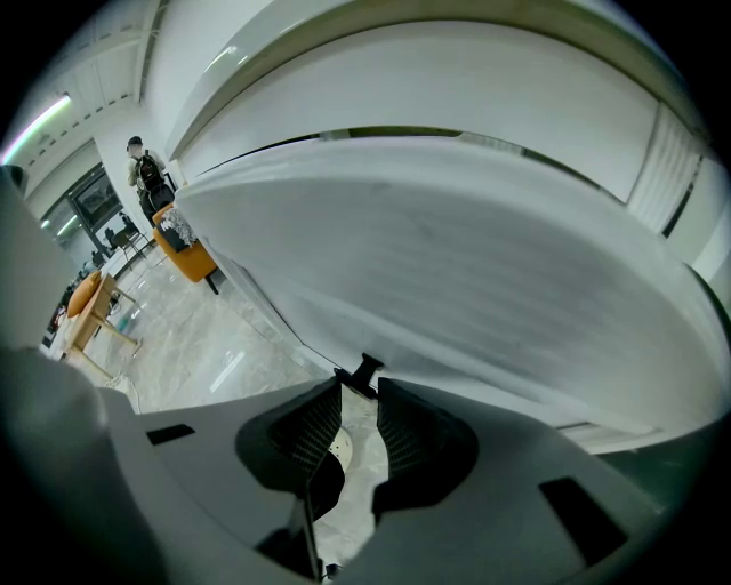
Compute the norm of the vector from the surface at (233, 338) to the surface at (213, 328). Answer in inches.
7.9 inches
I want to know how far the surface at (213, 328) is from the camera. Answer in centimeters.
78.9 centimeters
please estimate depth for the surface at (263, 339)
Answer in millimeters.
733 millimeters
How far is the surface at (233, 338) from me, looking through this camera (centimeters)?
74.5 centimeters
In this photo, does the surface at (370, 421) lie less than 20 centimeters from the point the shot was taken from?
No
